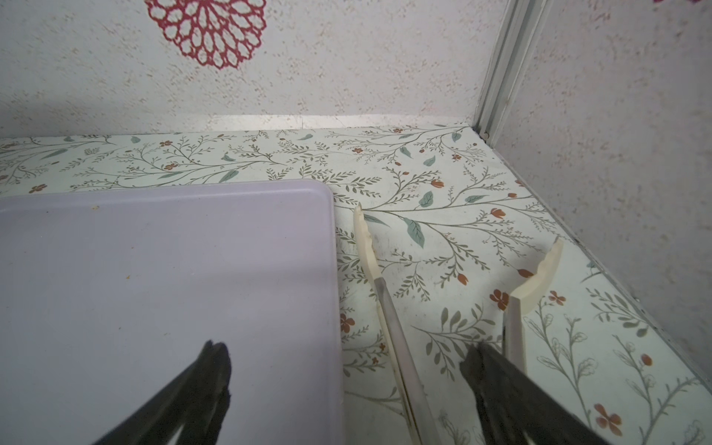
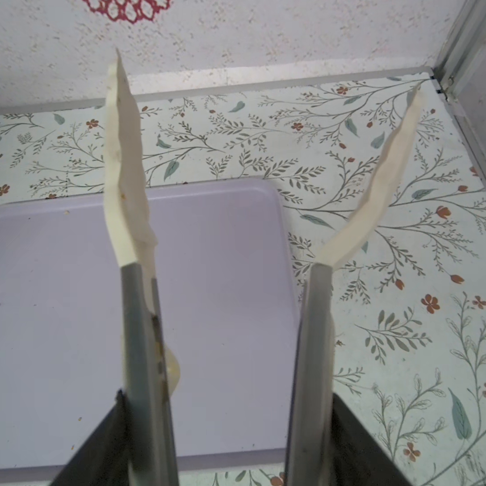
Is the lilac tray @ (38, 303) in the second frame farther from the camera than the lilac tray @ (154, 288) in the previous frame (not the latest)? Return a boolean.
True

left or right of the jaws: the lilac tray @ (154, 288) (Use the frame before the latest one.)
Left

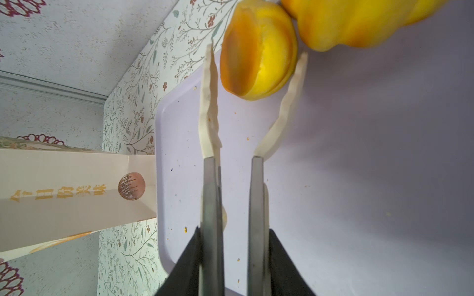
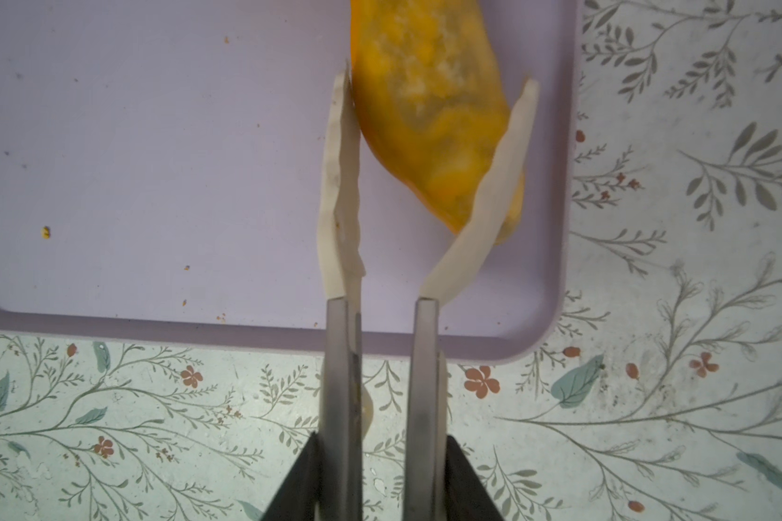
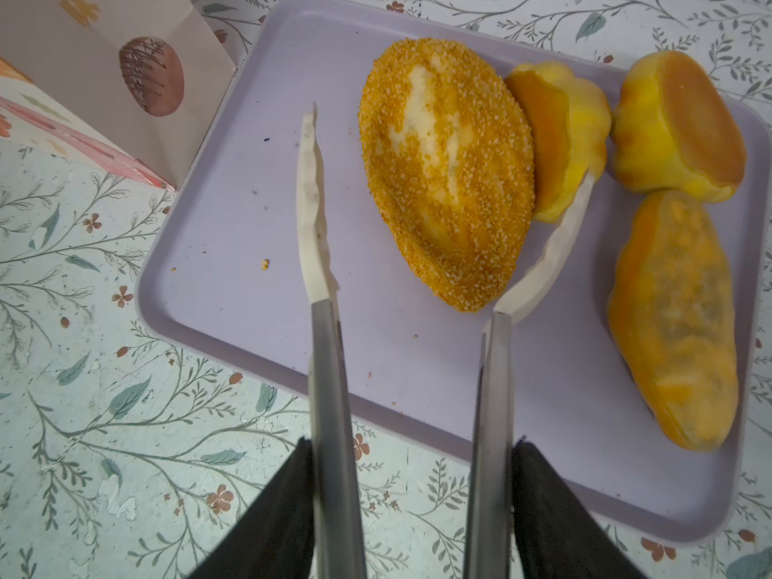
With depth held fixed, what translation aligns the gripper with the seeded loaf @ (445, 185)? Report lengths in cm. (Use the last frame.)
1.6 centimetres to the right; 4.6 centimetres up

